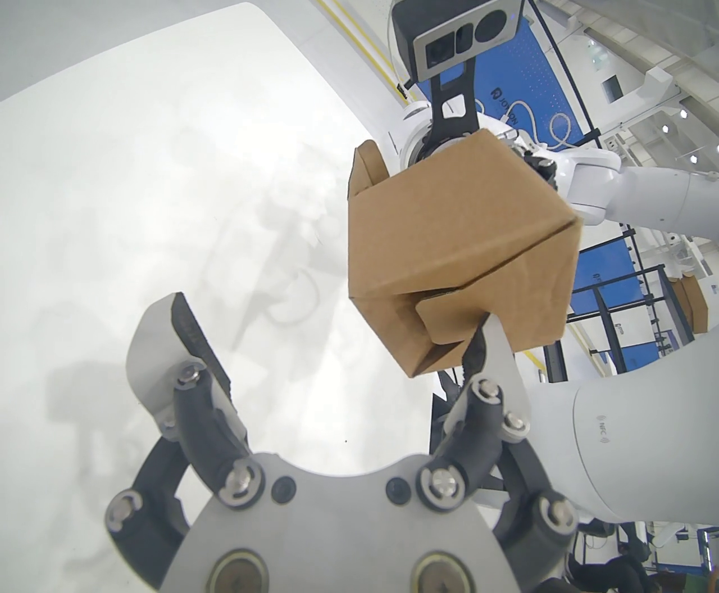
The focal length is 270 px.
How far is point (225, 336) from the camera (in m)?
0.25
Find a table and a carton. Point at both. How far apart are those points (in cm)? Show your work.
Table: at (141, 167), depth ≈ 23.8 cm
Carton: at (455, 235), depth ≈ 9.9 cm
Difference in the image plane ≈ 24.9 cm
Depth difference = 23.8 − 9.9 = 13.9 cm
Distance = √(difference in the image plane² + depth difference²) = √(24.9² + 13.9²) = 28.5 cm
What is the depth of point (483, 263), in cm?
9.6
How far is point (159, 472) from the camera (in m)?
0.07
